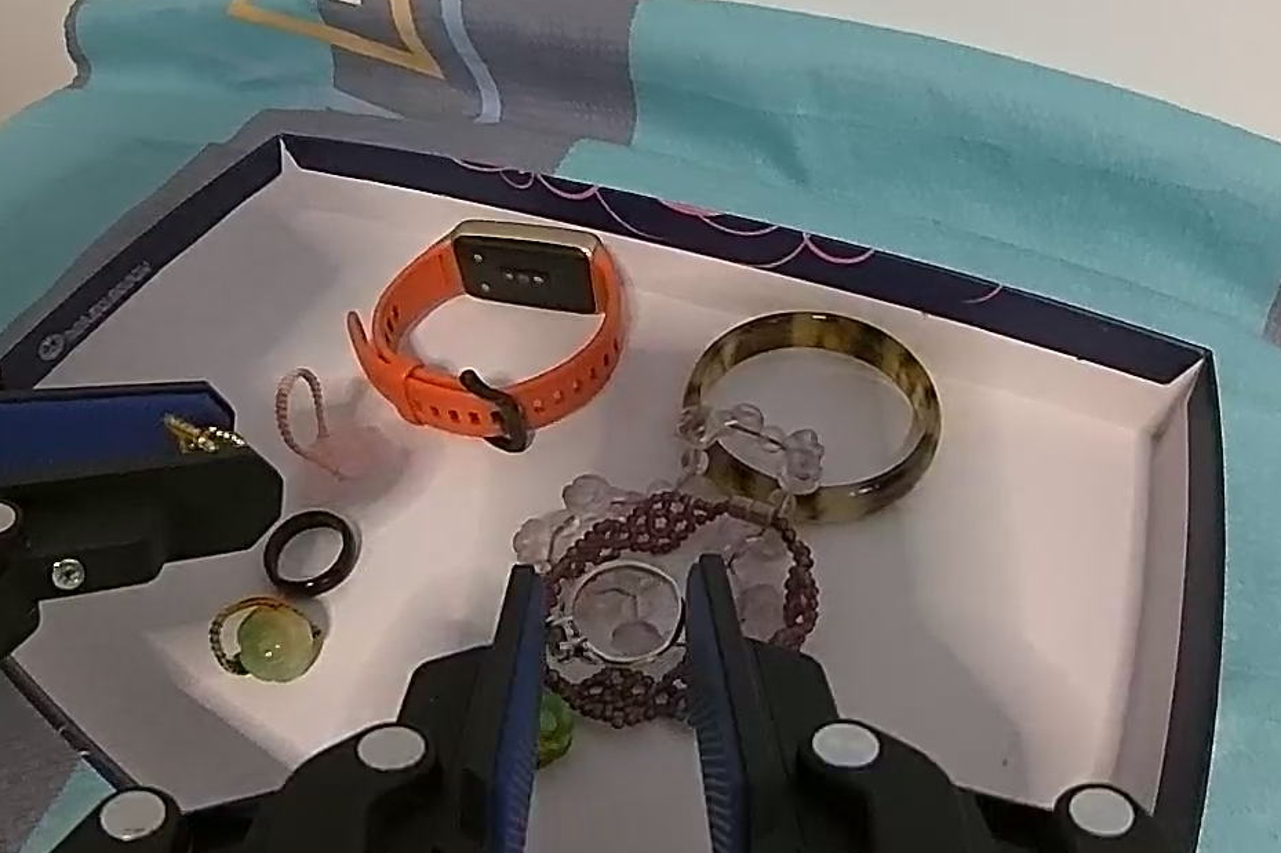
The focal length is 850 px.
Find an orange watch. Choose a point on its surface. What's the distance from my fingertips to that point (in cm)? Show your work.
Where the fingertips would meet: pixel (616, 614), depth ≈ 12.9 cm
Orange watch: pixel (509, 265), depth ≈ 22.9 cm
Forward = object depth - fingertip depth = 22.9 - 12.9 = 10.0 cm
Right of the fingertips ≈ -2.8 cm
Down from the fingertips ≈ -6.8 cm
Total distance = √(forward² + right² + down²) = √(10.0² + (-2.8)² + (-6.8)²) = 12.4 cm
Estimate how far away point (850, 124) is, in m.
0.278
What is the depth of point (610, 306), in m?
0.209
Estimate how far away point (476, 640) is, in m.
0.167
